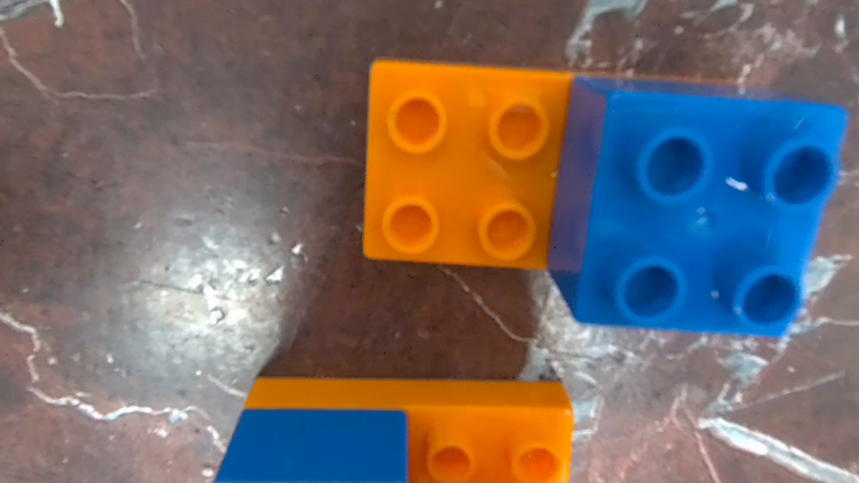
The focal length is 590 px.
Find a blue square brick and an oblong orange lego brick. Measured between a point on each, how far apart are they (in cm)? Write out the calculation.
Blue square brick: at (292, 448), depth ≈ 10.2 cm
Oblong orange lego brick: at (485, 429), depth ≈ 11.3 cm
Offset in the image plane ≈ 3.5 cm
Depth offset = 11.3 − 10.2 = 1.1 cm
Straight-line distance = √(offset in the image plane² + depth offset²) = √(3.5² + 1.1²) = 3.7 cm
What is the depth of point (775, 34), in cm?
10.2
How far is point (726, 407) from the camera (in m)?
0.124
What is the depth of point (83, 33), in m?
0.103
